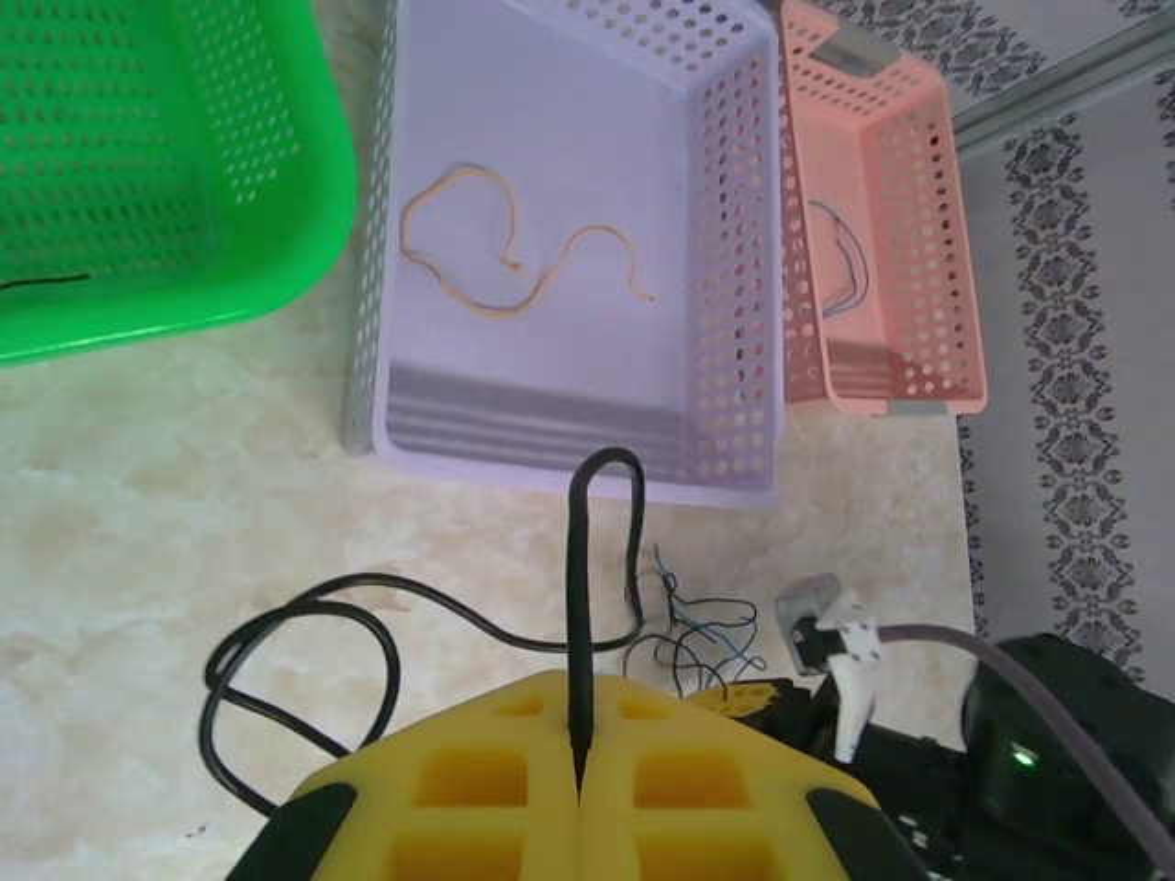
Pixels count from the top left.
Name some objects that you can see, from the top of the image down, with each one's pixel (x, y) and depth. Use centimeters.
1. purple plastic basket: [658, 123], 52.6 cm
2. green plastic basket: [167, 166], 33.8 cm
3. pink plastic basket: [882, 316], 65.2 cm
4. thin blue wire: [669, 580], 48.7 cm

